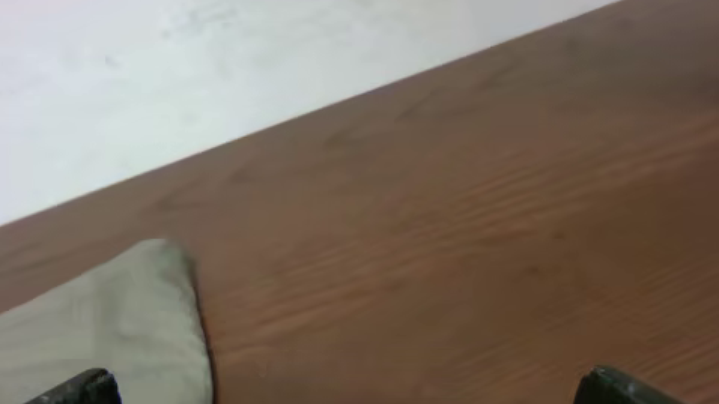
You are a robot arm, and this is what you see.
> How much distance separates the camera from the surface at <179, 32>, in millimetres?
529 mm
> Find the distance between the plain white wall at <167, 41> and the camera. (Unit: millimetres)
529 mm
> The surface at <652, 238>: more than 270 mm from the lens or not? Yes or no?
yes
